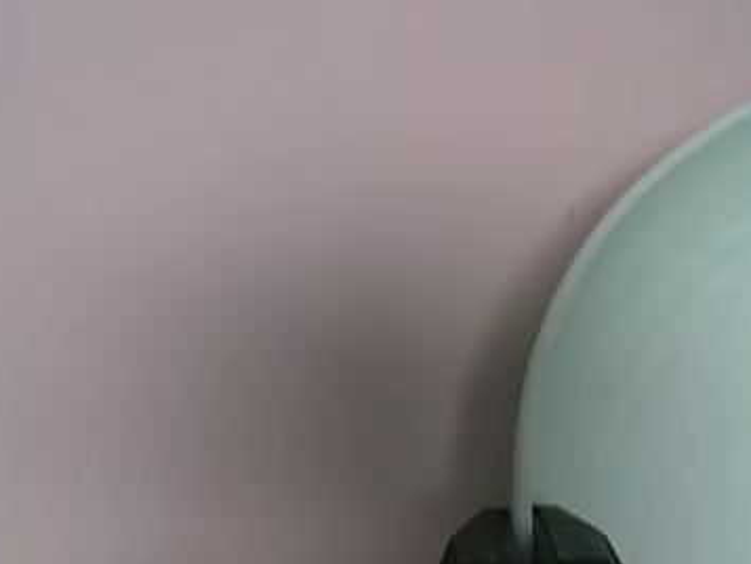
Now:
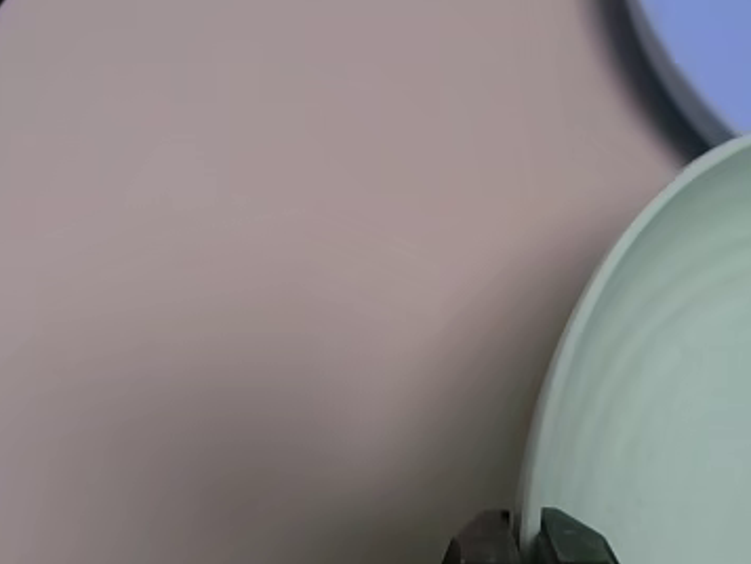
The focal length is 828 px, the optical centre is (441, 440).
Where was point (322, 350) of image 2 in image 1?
[450, 384]
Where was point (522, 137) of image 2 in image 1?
[651, 17]
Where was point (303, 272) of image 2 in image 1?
[403, 283]
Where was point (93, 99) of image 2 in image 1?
[89, 114]
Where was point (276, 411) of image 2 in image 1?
[409, 481]
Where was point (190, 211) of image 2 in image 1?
[241, 234]
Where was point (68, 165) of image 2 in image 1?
[79, 210]
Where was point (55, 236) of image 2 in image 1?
[86, 310]
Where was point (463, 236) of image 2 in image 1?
[601, 181]
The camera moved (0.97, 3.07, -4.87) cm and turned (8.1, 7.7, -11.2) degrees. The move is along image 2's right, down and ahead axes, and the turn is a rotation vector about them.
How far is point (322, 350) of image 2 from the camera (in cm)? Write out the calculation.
Same point in image 1: (450, 384)
Lens distortion: small
Without the rotation = (450, 384) rotated by (-8.1, -7.7, 11.2) degrees = (338, 493)
Shift in y = 493 − 350 = 143 px
Pixels from centre = 493 − 440 = 53 px
Depth = (focal length × move down − pixels from centre × move ahead) ÷ shift = (828 × 3.07 − 53 × (-4.87)) ÷ 143 = (2541.96 − (-258.11)) ÷ 143 = 2800.07 ÷ 143 = 19.6 cm
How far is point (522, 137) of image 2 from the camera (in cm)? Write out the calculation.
Same point in image 1: (651, 17)
Lens distortion: small
Without the rotation = (651, 17) rotated by (-8.1, -7.7, 11.2) degrees = (588, 198)
Shift in x = 588 − 522 = 66 px
Pixels from centre = 588 − 441 = 147 px
Depth = (focal length × move right − pixels from centre × move ahead) ÷ shift = (828 × 0.97 − 147 × (-4.87)) ÷ 66 = (803.16 − (-715.89)) ÷ 66 = 1519.05 ÷ 66 = 23.0 cm
